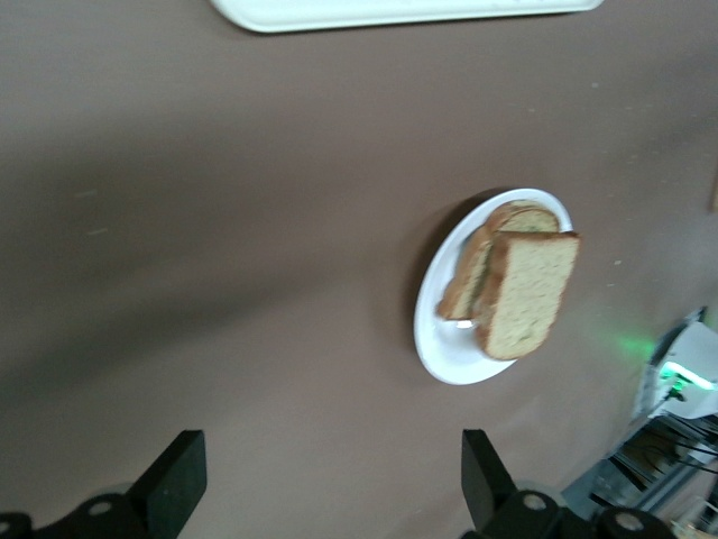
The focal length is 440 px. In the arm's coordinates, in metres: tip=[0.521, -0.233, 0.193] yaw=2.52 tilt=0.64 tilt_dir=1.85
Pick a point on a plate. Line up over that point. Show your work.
Plate: pixel (450, 353)
Spot straight below the gripper: (211, 258)
Error right in the picture ≈ 0.227 m
Error up in the picture ≈ -0.166 m
Picture right, in the arm's axes = (cos(yaw), sin(yaw)) = (cos(2.52), sin(2.52)) = (-0.813, 0.582)
Picture up, in the arm's axes = (-sin(yaw), cos(yaw)) = (-0.582, -0.813)
Move = error right × picture right + error up × picture up = 0.227 × (-0.813, 0.582) + (-0.166) × (-0.582, -0.813) = (-0.088, 0.267) m
Goal = tip + move = (0.521, -0.233) + (-0.088, 0.267) = (0.433, 0.034) m
Length of the move = √((-0.088)² + 0.267²) = 0.281 m
Lined up before the move (within 0.02 m)? 0.281 ≥ 0.02, so no
